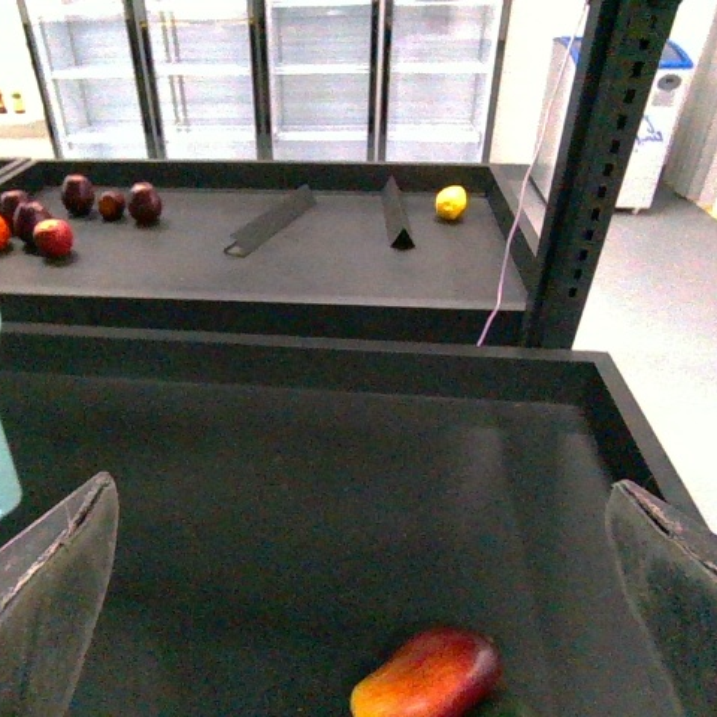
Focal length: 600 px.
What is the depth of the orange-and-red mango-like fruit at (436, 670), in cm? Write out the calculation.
Actual size ≈ 9.7 cm
Opposite edges: (375, 670), (501, 670)
Size in pixels = 501 − 375 = 126 px
Distance = focal length × actual size ÷ size in pixels = 600 × 9.7 ÷ 126 = 46.2 cm
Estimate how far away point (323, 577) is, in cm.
56.5
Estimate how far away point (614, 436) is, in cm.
68.1
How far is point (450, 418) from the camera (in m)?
0.765
